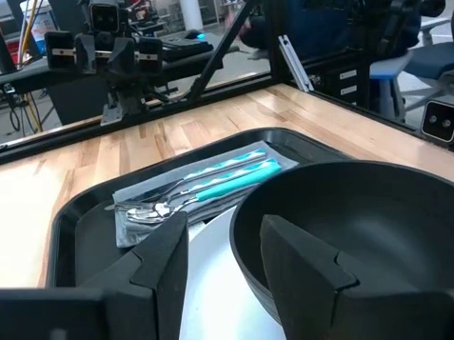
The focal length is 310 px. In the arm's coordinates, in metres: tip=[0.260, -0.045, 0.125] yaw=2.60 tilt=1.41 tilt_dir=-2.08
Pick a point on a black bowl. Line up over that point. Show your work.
Black bowl: pixel (385, 211)
Spot straight below the gripper: below the picture
Offset right in the picture ≈ 0.116 m
Offset up in the picture ≈ 0.104 m
Picture right, in the arm's axes = (cos(yaw), sin(yaw)) = (cos(2.60), sin(2.60)) = (-0.857, 0.516)
Picture up, in the arm's axes = (-sin(yaw), cos(yaw)) = (-0.516, -0.857)
Move = offset right * picture right + offset up * picture up = 0.116 * (-0.857, 0.516) + 0.104 * (-0.516, -0.857) = (-0.153, -0.029) m
Goal = tip + move = (0.260, -0.045) + (-0.153, -0.029) = (0.107, -0.074) m
Distance to move = sqrt((-0.153)^2 + (-0.029)^2) = 0.156 m
Lined up before moving (within 0.02 m)? 0.156 >= 0.02, so no
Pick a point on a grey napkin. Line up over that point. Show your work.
Grey napkin: pixel (133, 231)
Spot straight below the gripper: below the picture
Offset right in the picture ≈ -0.115 m
Offset up in the picture ≈ 0.186 m
Picture right, in the arm's axes = (cos(yaw), sin(yaw)) = (cos(2.60), sin(2.60)) = (-0.857, 0.516)
Picture up, in the arm's axes = (-sin(yaw), cos(yaw)) = (-0.516, -0.857)
Move = offset right * picture right + offset up * picture up = -0.115 * (-0.857, 0.516) + 0.186 * (-0.516, -0.857) = (0.003, -0.219) m
Goal = tip + move = (0.260, -0.045) + (0.003, -0.219) = (0.263, -0.264) m
Distance to move = sqrt(0.003^2 + (-0.219)^2) = 0.219 m
Lined up before moving (within 0.02 m)? 0.219 >= 0.02, so no
